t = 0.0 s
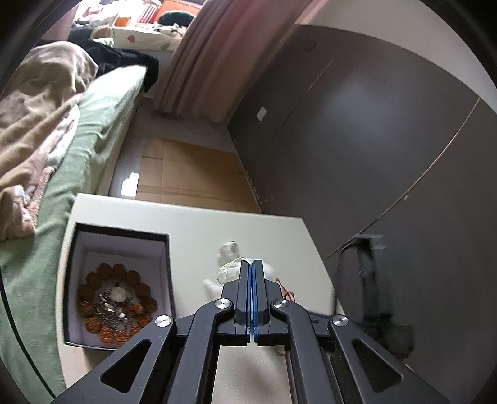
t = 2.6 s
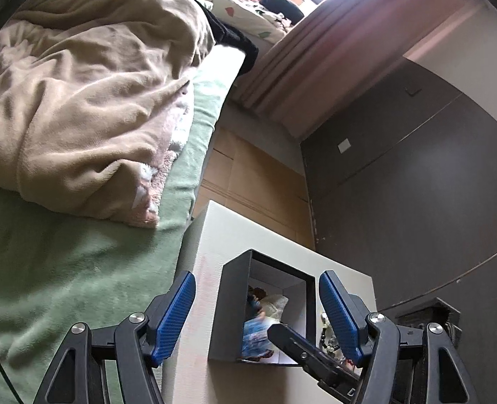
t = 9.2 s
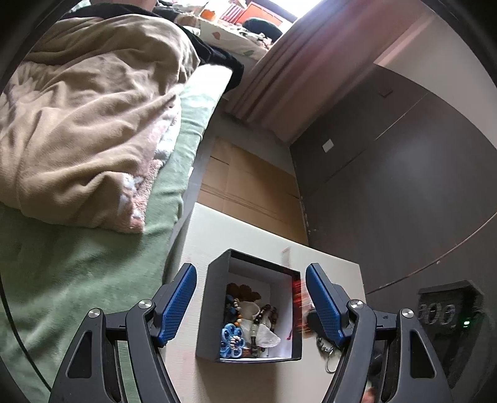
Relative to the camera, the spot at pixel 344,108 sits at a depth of 1.139 metres.
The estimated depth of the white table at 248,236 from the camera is 0.292 metres.
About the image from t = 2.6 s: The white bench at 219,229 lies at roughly 0.283 metres from the camera.
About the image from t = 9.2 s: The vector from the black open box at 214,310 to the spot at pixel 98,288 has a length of 0.126 metres.
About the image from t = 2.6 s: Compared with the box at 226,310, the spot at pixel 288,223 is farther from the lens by 0.915 metres.
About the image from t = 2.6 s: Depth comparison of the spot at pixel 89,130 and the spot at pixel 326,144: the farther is the spot at pixel 326,144.
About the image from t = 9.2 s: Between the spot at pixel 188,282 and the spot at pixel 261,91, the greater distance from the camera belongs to the spot at pixel 261,91.
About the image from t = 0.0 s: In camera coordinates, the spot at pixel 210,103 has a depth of 1.302 metres.
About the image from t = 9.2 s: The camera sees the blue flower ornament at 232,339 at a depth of 0.158 metres.
